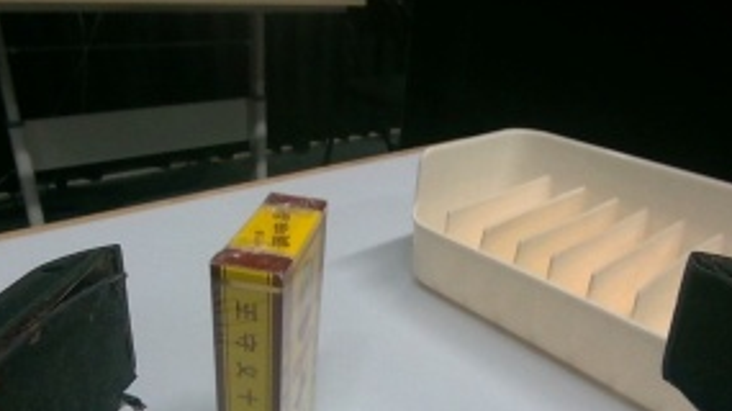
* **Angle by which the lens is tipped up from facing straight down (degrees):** 69°
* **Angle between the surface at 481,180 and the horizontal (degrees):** 87°
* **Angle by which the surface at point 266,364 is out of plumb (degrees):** 2°
